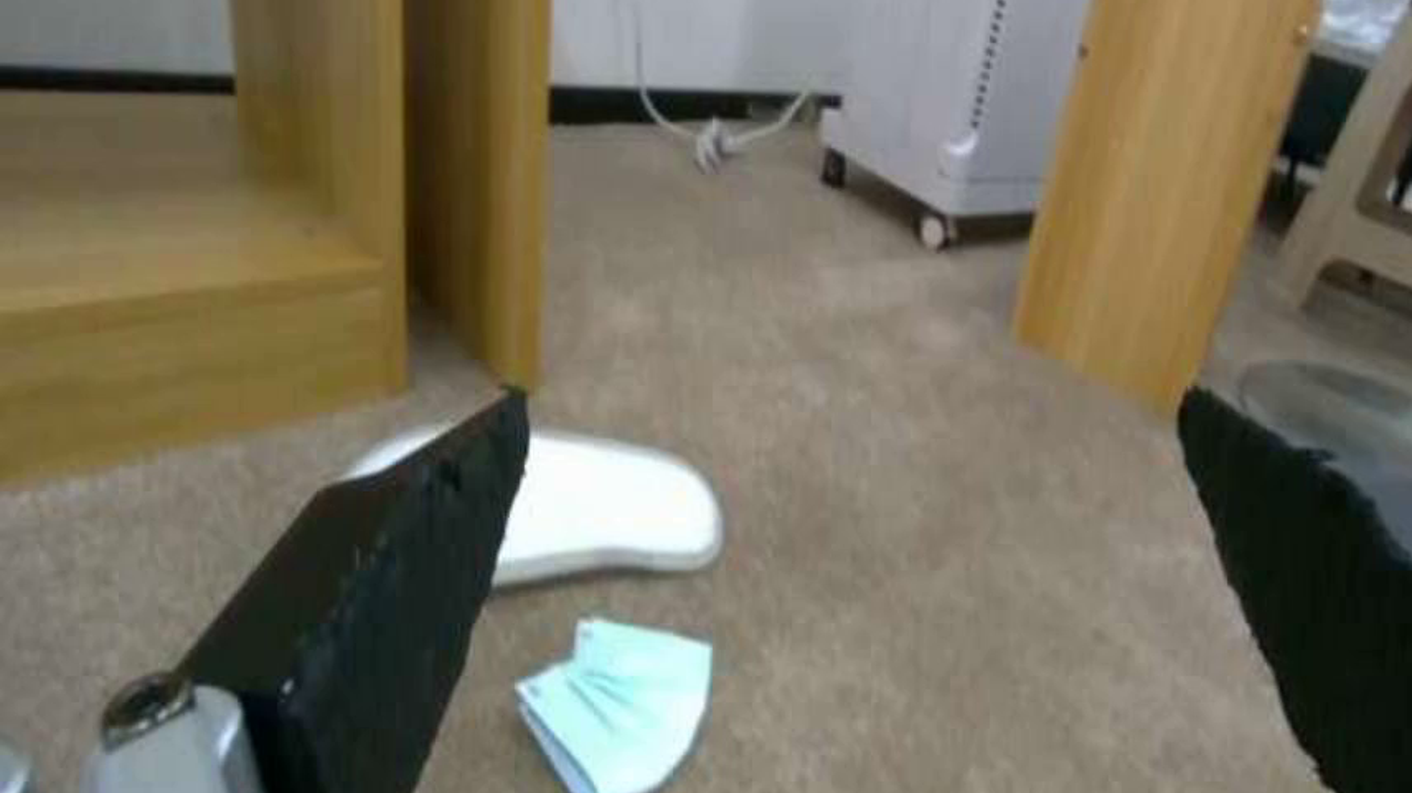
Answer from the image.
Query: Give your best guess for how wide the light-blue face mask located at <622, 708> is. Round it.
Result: 4 inches.
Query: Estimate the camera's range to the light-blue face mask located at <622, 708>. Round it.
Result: 19 inches.
